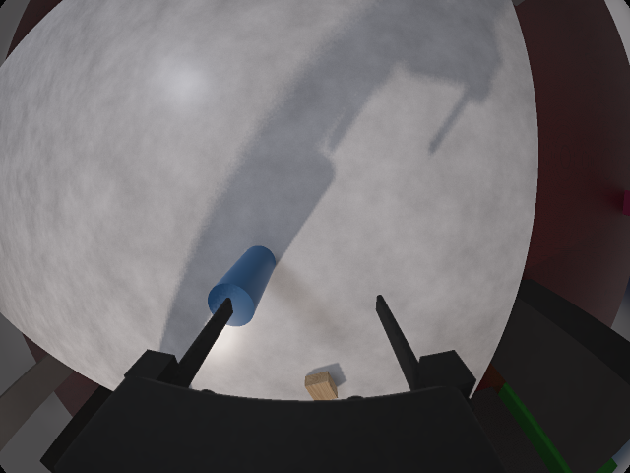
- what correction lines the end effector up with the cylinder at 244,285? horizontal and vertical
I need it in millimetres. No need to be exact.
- 38 millimetres left / 4 millimetres up
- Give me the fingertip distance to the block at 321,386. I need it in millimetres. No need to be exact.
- About 180 millimetres
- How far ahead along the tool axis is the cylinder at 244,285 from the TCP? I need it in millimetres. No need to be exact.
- About 17 millimetres
